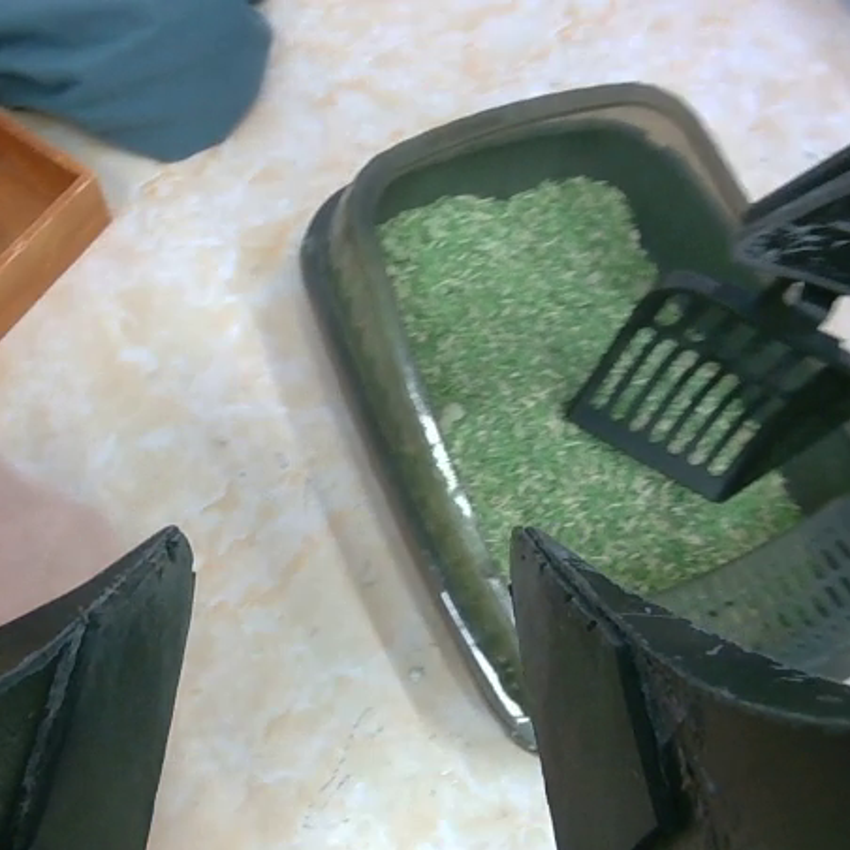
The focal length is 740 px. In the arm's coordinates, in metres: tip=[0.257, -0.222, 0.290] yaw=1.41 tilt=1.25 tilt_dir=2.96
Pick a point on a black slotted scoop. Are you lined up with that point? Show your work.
Black slotted scoop: at (715, 384)
Spot straight below the gripper: (331, 672)
Gap right in the picture ≈ 0.177 m
Gap up in the picture ≈ 0.118 m
Picture right, in the arm's axes = (cos(yaw), sin(yaw)) = (cos(1.41), sin(1.41)) = (0.160, 0.987)
Picture up, in the arm's axes = (-sin(yaw), cos(yaw)) = (-0.987, 0.160)
Move = gap right · picture right + gap up · picture up = 0.177 · (0.160, 0.987) + 0.118 · (-0.987, 0.160) = (-0.088, 0.194) m
New position = tip + move = (0.257, -0.222) + (-0.088, 0.194) = (0.169, -0.028) m
Distance to move = √((-0.088)² + 0.194²) = 0.213 m
Lined up (within 0.02 m)? 0.213 ≥ 0.02, so no
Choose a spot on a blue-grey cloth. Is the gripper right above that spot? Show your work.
Blue-grey cloth: at (94, 66)
Spot straight below the gripper: (331, 672)
Gap right in the picture ≈ -0.152 m
Gap up in the picture ≈ 0.355 m
Picture right, in the arm's axes = (cos(yaw), sin(yaw)) = (cos(1.41), sin(1.41)) = (0.160, 0.987)
Picture up, in the arm's axes = (-sin(yaw), cos(yaw)) = (-0.987, 0.160)
Move = gap right · picture right + gap up · picture up = -0.152 · (0.160, 0.987) + 0.355 · (-0.987, 0.160) = (-0.375, -0.093) m
New position = tip + move = (0.257, -0.222) + (-0.375, -0.093) = (-0.118, -0.315) m
Distance to move = √((-0.375)² + (-0.093)²) = 0.386 m
Lined up (within 0.02 m)? 0.386 ≥ 0.02, so no
